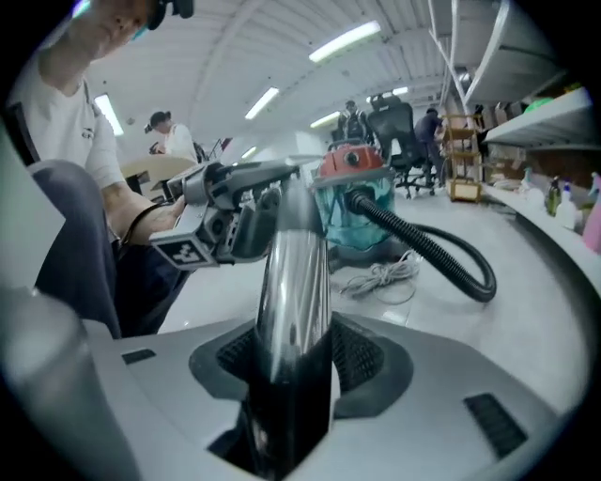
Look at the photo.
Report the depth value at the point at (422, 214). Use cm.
82.4
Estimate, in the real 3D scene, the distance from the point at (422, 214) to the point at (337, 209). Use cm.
86.3
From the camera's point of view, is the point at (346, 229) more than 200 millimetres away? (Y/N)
Y
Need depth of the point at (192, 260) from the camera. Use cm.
13.7
